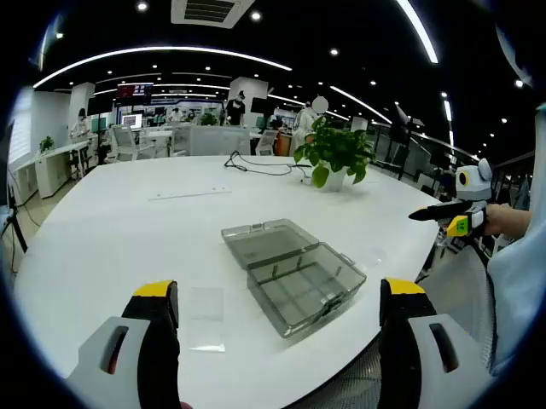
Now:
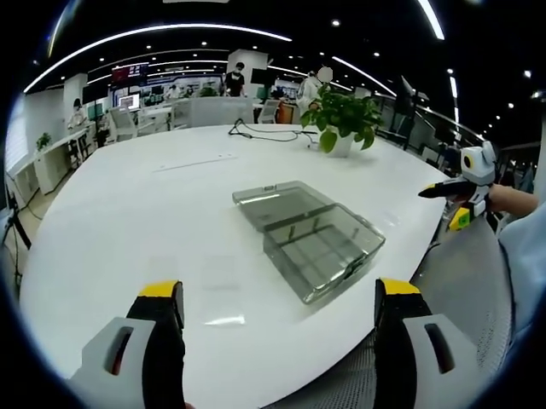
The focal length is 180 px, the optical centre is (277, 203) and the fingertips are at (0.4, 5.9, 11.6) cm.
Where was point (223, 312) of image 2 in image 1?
[207, 340]
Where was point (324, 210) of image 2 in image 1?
[309, 248]
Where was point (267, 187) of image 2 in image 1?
[255, 225]
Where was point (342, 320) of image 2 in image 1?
[318, 354]
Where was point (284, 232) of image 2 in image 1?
[268, 270]
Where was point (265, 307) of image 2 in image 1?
[246, 338]
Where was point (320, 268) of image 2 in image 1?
[300, 305]
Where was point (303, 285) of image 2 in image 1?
[280, 321]
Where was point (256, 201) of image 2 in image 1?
[243, 239]
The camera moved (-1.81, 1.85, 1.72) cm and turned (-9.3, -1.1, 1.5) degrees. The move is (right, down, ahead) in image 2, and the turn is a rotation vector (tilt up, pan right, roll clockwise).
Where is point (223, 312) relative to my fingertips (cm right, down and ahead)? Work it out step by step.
Same point in image 1: (207, 340)
Lens distortion: too large to triangulate
Estimated depth ≈ 17.5 cm
Right of the camera ≈ -6.3 cm
Down from the camera ≈ 12.7 cm
Offset = (right, down, depth) - fingertips = (-6.3, 12.7, 17.5) - (0.4, 5.9, 11.6) = (-6.7, 6.8, 5.9) cm
If I closed now, would that point be between the fingertips? no
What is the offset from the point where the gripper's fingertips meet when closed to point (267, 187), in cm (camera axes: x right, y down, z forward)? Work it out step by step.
Same point in image 1: (255, 225)
Lens distortion: small
With the camera's turn undone = (255, 225) rotated by (9.3, 1.1, -1.5) degrees = (259, 196)
Shift in y = 196 - 187 = 9 px, too small to triangulate
Estimated depth ≈ 36.2 cm
Right of the camera = (x - centre x) × depth / focal length = (267 - 277) × 36.2 / 180 = -2.0 cm
Down from the camera = (y - centre y) × depth / focal length = (187 - 203) × 36.2 / 180 = -3.2 cm
Offset = (right, down, depth) - fingertips = (-2.0, -3.2, 36.2) - (0.4, 5.9, 11.6) = (-2.4, -9.1, 24.6) cm
If I closed now, would that point be between the fingertips? no
